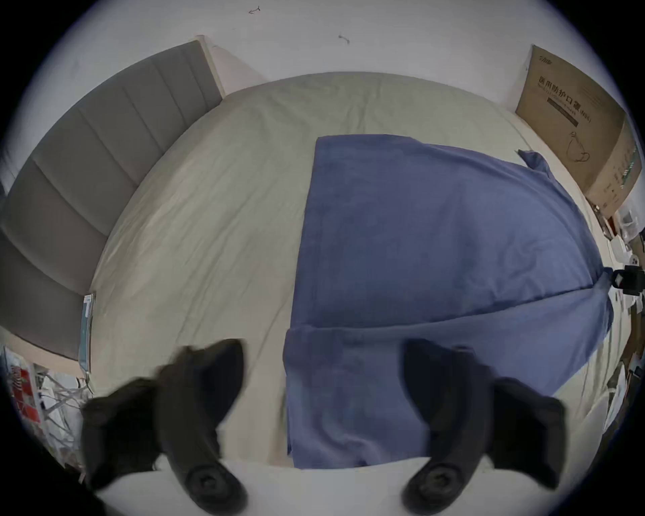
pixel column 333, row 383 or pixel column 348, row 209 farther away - Pixel column 348, row 209.
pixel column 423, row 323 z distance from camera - 5 inches.
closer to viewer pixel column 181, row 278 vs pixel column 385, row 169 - Pixel column 181, row 278.
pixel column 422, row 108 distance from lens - 12 inches.
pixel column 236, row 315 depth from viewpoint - 6 inches.
